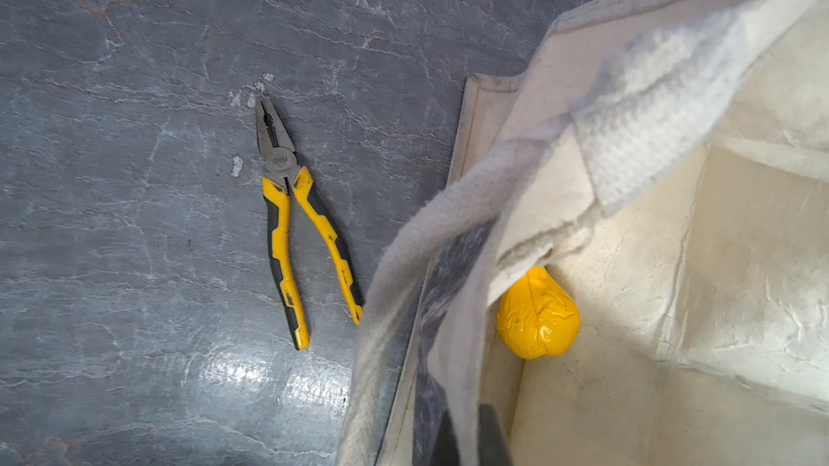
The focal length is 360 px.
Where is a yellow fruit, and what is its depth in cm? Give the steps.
Position in the image: (539, 317)
Edge pixels: (508, 346), (566, 293)
Size in pixels = sqrt((566 - 508)**2 + (346 - 293)**2) = 79 px
Physical size ~ 6.2 cm
Depth = focal length * physical size / size in pixels = 360 * 6.2 / 79 = 28.3 cm
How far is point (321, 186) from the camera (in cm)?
29.1
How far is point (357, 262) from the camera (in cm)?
30.1
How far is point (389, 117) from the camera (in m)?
0.308
